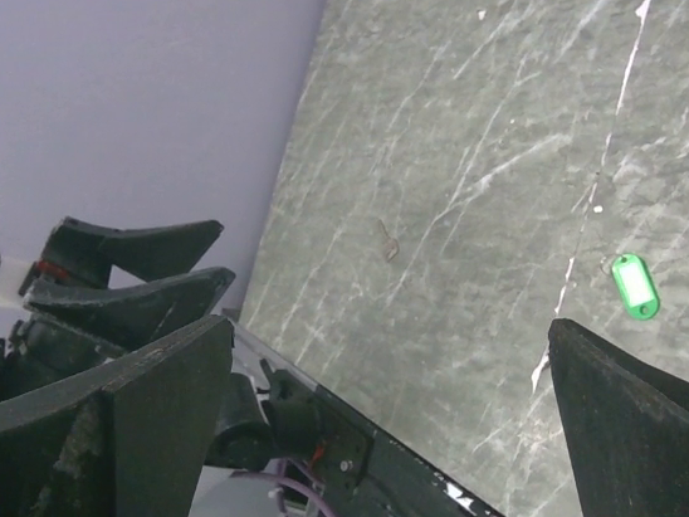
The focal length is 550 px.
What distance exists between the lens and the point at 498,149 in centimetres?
49.5

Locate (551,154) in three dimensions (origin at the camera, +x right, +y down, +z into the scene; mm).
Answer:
(177, -89, 448)

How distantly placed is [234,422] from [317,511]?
6.43 inches

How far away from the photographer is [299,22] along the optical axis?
828mm

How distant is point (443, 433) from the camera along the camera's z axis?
0.489m

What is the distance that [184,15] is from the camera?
74.4 centimetres

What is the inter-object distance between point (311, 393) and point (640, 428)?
58.9cm

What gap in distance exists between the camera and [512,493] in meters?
0.421

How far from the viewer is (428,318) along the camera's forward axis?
528 millimetres

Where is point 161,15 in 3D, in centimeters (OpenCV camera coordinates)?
(-23.2, -31.2, 72.9)

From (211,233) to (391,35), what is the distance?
0.352 meters

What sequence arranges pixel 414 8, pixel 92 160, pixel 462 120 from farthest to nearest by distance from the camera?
pixel 92 160, pixel 414 8, pixel 462 120

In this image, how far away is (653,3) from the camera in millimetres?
397

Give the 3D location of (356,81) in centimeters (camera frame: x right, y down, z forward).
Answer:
(1.7, -22.7, 70.4)

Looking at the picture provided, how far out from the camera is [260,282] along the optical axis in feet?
2.646

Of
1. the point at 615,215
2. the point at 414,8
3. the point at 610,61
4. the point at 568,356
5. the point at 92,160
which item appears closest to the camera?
the point at 568,356

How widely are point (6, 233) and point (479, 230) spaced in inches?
21.88

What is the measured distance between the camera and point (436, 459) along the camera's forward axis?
1.606 feet

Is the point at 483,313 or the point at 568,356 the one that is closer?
the point at 568,356

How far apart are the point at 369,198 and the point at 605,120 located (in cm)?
29.0

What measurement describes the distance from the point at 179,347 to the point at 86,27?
694 mm

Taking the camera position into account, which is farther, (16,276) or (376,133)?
(376,133)

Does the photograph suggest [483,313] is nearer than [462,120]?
Yes
